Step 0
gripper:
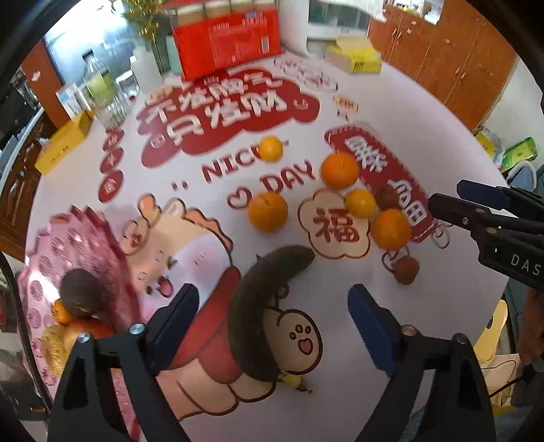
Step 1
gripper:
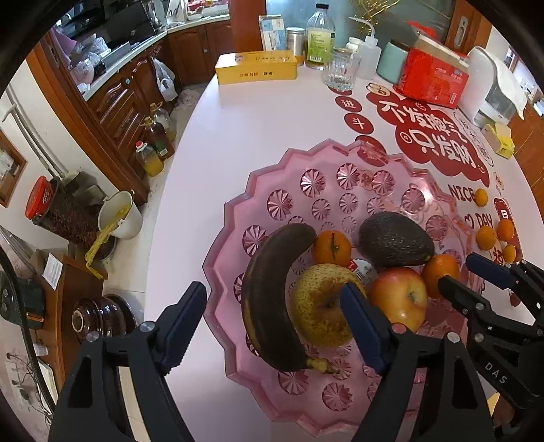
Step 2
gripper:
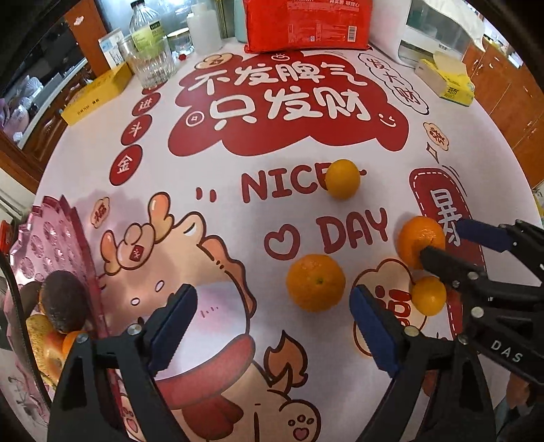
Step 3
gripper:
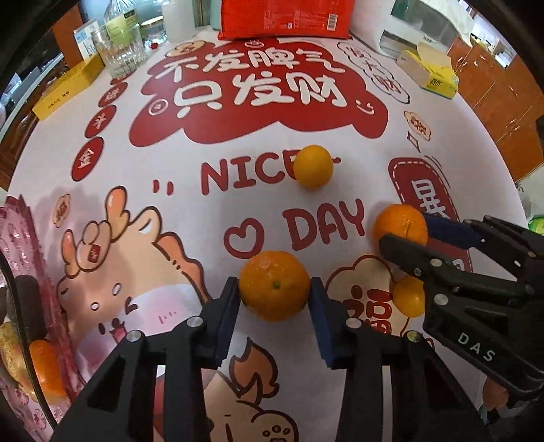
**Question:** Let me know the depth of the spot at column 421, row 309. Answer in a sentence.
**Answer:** The camera is 11.8 cm from the spot at column 421, row 309.

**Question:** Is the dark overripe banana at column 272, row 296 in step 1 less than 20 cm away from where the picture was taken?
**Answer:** yes

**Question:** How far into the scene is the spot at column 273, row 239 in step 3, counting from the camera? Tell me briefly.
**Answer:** Approximately 15.1 cm.

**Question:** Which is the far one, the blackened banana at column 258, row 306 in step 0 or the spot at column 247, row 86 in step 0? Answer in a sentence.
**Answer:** The spot at column 247, row 86 in step 0 is the more distant one.

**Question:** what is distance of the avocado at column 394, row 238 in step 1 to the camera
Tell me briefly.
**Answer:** Around 16.5 cm.

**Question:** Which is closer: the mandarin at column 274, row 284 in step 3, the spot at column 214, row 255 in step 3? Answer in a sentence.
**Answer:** The mandarin at column 274, row 284 in step 3 is in front.

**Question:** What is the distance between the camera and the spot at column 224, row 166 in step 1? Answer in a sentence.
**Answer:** I'd estimate 27.5 cm.

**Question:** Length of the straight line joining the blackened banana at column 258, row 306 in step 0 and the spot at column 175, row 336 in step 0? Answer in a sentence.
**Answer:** I'd say 9.7 cm.

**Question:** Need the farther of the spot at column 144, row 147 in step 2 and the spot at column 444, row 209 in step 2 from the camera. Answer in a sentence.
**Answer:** That would be the spot at column 144, row 147 in step 2.

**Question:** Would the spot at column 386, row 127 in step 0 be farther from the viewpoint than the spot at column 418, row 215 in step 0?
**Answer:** yes

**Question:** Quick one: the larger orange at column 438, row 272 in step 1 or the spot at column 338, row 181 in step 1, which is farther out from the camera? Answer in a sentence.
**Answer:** It would be the spot at column 338, row 181 in step 1.

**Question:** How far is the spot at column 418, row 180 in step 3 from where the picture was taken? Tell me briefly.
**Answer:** Somewhere near 18.2 cm.

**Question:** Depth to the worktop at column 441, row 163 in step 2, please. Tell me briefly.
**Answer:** Maybe 19.7 cm.

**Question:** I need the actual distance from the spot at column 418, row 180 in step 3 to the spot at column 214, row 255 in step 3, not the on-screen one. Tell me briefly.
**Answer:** Approximately 21.7 cm.

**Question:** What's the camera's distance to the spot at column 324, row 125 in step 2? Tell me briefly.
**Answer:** Estimated at 21.4 cm.

